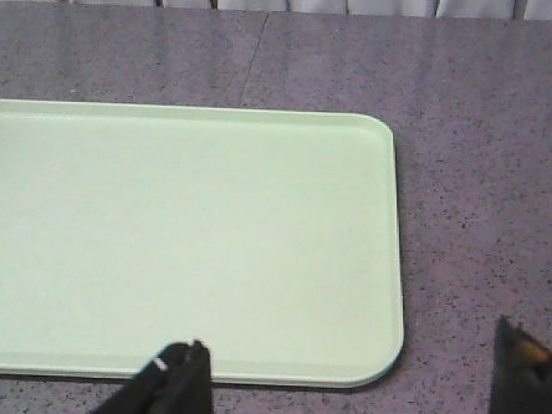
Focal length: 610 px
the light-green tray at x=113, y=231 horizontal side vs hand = Left
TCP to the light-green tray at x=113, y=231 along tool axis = 11.3 in
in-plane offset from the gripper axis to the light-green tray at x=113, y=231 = Left by 6.1 in, then down by 3.4 in
